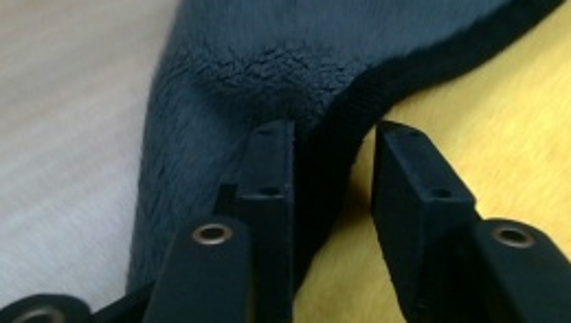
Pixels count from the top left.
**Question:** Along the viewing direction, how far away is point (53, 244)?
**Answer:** That's 11.0 centimetres.

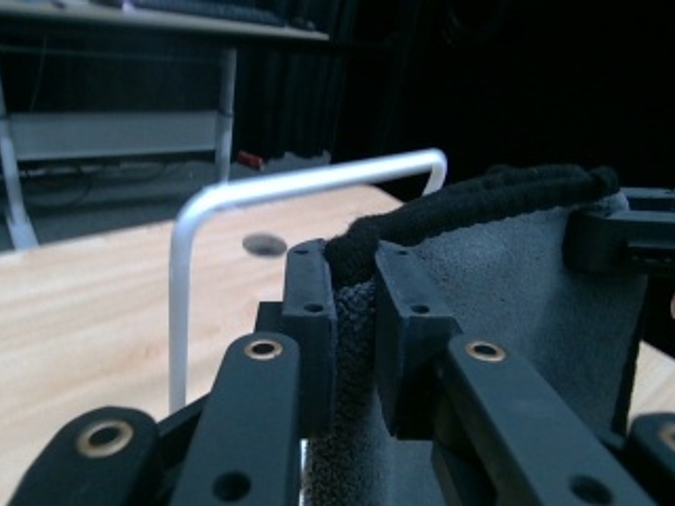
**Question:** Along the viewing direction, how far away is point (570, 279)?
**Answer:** That's 18.1 centimetres.

